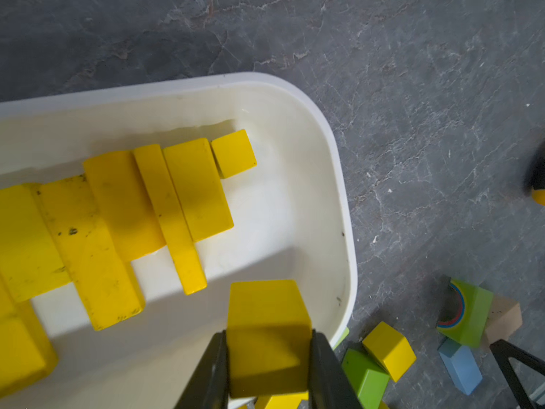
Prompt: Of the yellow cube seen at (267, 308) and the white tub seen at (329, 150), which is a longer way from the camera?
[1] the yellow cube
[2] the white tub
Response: [2]

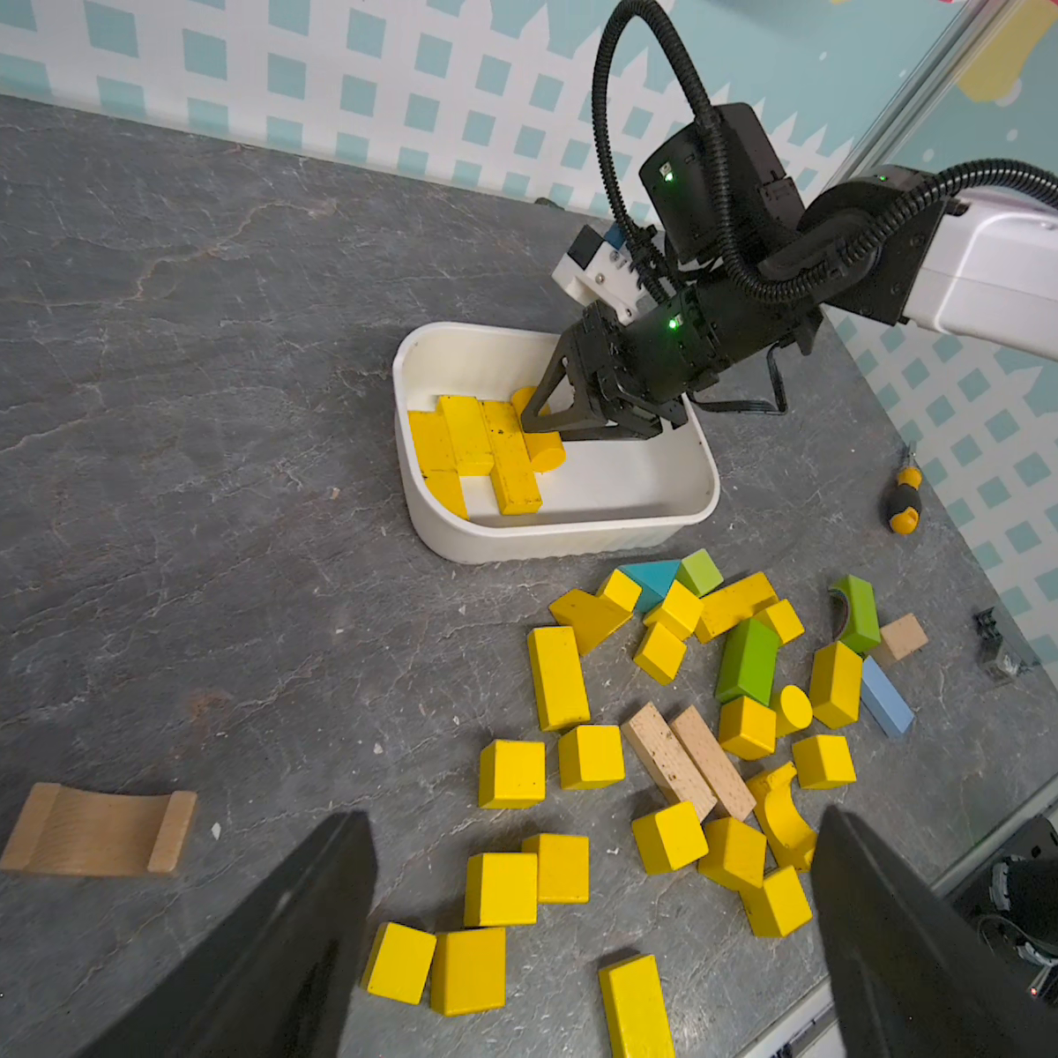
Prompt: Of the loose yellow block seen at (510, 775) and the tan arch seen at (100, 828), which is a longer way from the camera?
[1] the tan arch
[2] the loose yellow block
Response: [2]

